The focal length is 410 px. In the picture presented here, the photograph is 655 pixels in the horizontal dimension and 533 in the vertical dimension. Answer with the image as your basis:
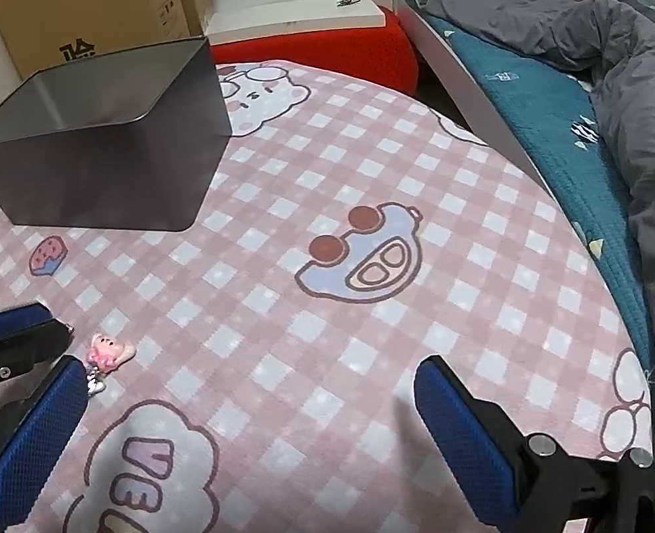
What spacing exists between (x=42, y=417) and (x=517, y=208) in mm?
221

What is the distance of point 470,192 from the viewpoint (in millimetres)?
209

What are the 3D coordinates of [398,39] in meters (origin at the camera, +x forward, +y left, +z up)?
(1.252, -0.279, 0.773)

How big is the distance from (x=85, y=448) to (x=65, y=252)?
117 millimetres

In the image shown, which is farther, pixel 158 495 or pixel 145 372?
pixel 145 372

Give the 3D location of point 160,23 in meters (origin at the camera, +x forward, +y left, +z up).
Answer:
(0.852, 0.404, 0.628)

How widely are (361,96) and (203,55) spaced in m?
0.11

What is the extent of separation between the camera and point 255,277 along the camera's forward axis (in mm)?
180

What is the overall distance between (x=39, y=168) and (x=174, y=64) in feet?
0.34

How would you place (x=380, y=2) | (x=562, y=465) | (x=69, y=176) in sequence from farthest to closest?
(x=380, y=2) > (x=69, y=176) > (x=562, y=465)

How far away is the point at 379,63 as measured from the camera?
4.338ft

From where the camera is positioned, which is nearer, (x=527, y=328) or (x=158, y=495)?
(x=158, y=495)

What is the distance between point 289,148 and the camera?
235 millimetres

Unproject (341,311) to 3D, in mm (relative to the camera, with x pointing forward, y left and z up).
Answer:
(169, -6, -18)

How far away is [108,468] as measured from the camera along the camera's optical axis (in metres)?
0.13

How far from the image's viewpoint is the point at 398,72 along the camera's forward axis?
135.8cm

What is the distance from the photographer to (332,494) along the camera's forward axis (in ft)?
0.41

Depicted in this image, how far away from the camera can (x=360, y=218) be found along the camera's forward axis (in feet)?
0.66

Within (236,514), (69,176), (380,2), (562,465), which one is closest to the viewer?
(562,465)

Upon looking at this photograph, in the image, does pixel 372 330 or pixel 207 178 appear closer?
pixel 372 330

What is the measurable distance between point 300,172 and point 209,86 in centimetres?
7.1

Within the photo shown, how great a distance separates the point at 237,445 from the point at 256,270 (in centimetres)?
7.9

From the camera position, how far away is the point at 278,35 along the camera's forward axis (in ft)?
4.07
